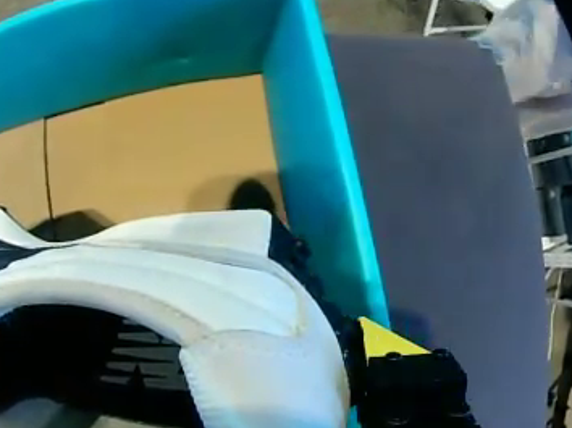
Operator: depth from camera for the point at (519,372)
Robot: 336 millimetres
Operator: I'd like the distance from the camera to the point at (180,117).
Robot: 275 millimetres
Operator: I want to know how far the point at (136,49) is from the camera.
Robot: 201 millimetres
